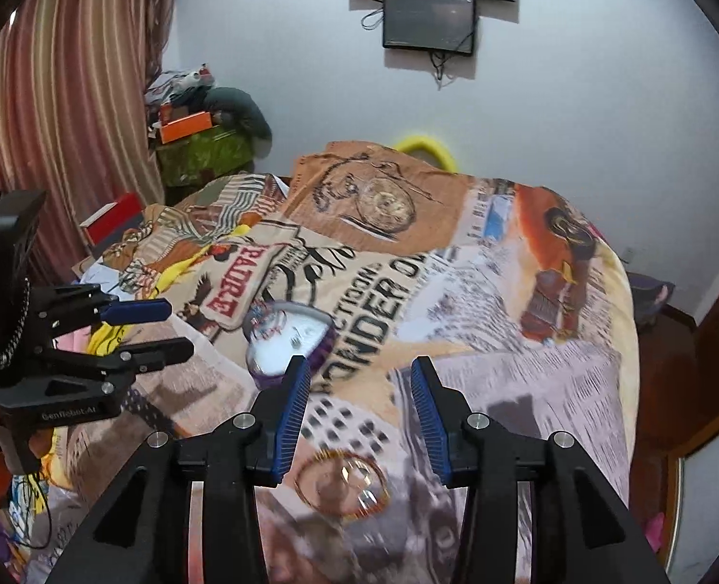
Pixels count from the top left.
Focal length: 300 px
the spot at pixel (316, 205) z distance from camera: 57.7 cm
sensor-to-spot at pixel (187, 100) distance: 110.5 cm
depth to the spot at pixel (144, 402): 23.6 cm
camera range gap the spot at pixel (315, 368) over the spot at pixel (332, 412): 6.3 cm
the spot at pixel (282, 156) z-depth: 161.3 cm
